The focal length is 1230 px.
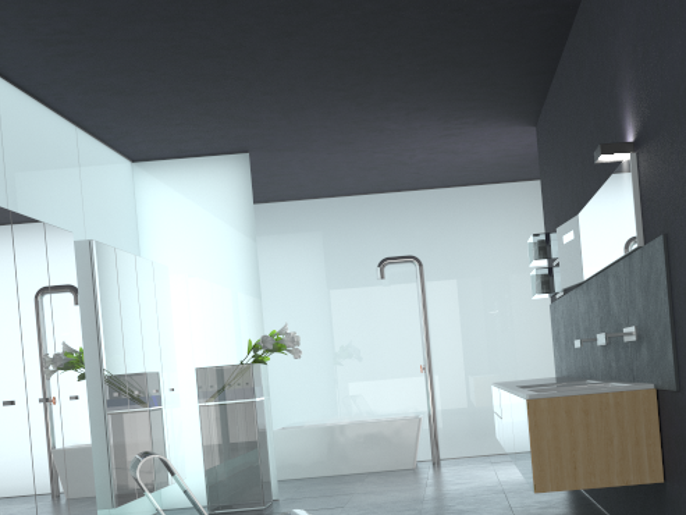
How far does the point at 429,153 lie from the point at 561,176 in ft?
11.9

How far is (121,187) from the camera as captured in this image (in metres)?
13.2

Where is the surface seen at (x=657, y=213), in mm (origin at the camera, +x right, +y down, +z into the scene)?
(1649, -235, 6400)

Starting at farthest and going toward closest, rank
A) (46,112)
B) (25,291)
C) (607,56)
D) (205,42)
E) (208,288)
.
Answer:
1. (208,288)
2. (46,112)
3. (205,42)
4. (25,291)
5. (607,56)

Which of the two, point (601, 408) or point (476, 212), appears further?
point (476, 212)

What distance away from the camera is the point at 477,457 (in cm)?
1682

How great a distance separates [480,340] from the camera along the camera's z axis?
56.0 feet

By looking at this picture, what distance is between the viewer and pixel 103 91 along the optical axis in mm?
10573

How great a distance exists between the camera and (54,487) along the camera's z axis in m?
8.77

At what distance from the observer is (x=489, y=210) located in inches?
678

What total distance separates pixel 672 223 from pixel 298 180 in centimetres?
1010

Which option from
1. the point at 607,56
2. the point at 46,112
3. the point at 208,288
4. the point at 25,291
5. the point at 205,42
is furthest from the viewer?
the point at 208,288

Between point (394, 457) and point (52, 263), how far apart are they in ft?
24.8

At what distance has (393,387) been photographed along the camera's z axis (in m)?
17.1

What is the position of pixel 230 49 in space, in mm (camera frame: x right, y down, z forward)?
(-828, -1543, 9544)

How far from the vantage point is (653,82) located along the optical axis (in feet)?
20.6

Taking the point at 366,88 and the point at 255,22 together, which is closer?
the point at 255,22

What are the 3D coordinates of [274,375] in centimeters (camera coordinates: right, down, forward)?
(-94, 164, 1727)

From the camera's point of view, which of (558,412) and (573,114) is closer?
(558,412)

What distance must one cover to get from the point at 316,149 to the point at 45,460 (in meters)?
6.06

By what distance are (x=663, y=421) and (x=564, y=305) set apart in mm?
4937

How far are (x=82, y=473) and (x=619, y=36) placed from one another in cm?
512

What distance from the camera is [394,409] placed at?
1709cm
